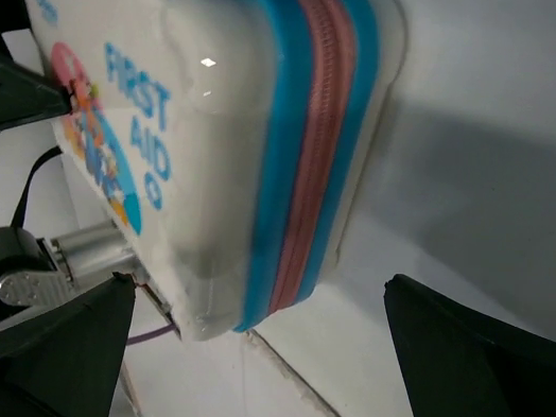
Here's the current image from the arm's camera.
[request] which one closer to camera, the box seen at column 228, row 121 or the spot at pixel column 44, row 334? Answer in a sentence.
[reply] I'd say the spot at pixel column 44, row 334.
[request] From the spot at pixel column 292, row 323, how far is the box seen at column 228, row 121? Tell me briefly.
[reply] Just about 17.0 centimeters.
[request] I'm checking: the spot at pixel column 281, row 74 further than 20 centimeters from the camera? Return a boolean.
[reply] false
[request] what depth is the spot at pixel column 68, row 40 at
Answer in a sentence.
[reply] It's 19.8 centimeters away.
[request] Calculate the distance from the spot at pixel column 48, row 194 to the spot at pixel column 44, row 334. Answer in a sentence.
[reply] It's about 74.8 centimeters.
